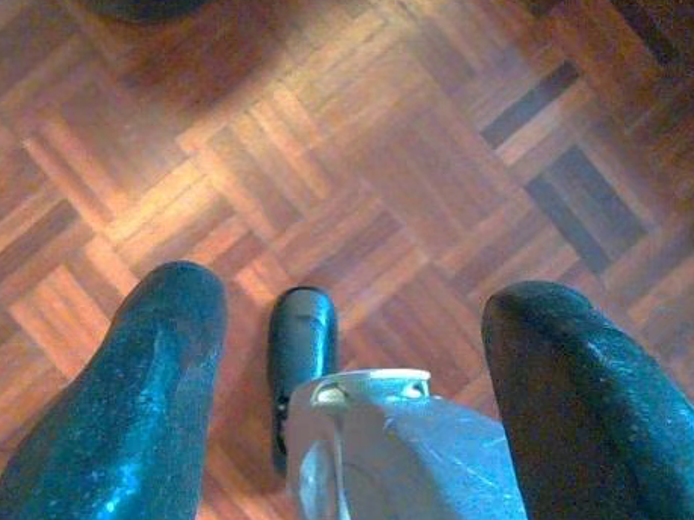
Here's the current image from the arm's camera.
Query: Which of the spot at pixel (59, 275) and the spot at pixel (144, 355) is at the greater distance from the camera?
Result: The spot at pixel (59, 275)
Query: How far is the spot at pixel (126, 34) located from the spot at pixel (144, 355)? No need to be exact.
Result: Roughly 67 cm
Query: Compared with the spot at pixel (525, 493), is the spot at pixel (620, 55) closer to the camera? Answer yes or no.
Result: No
